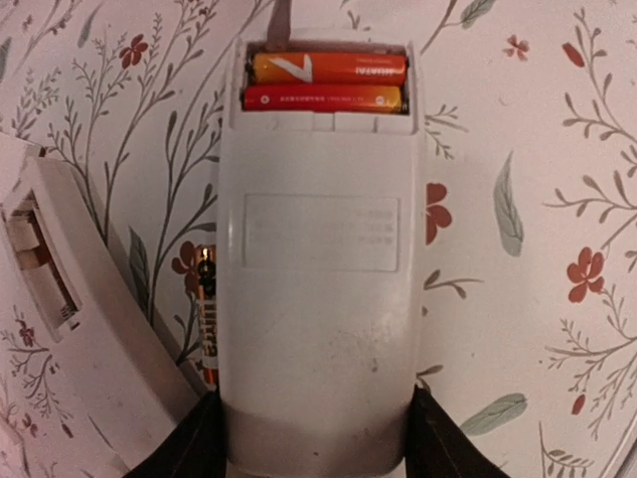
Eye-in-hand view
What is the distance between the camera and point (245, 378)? ~8.2 cm
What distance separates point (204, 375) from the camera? ~9.7 cm
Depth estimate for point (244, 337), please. ~8.1 cm
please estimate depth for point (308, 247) ~8.1 cm
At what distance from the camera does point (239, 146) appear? ~8.1 cm
